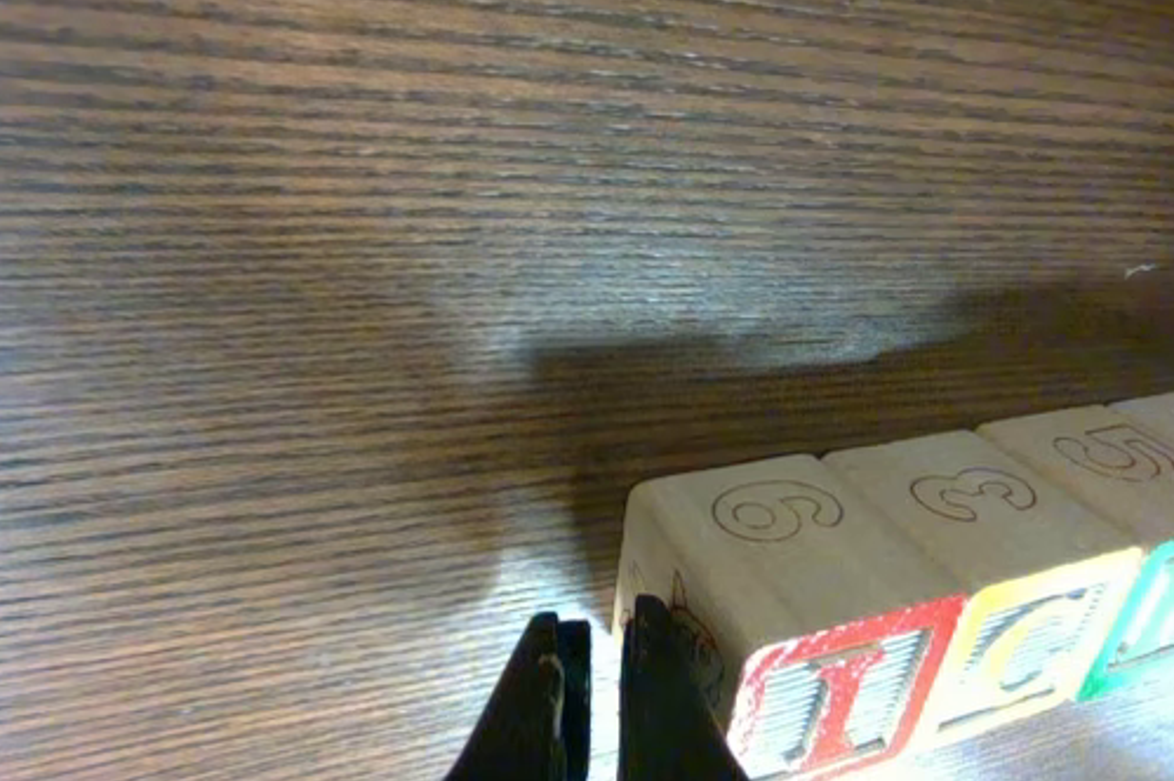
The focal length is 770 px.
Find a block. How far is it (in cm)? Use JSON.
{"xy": [1034, 553], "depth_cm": 9.5}
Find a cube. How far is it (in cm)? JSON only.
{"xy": [815, 603], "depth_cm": 8.5}
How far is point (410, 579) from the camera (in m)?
0.10
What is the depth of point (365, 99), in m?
0.07
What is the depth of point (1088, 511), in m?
0.10
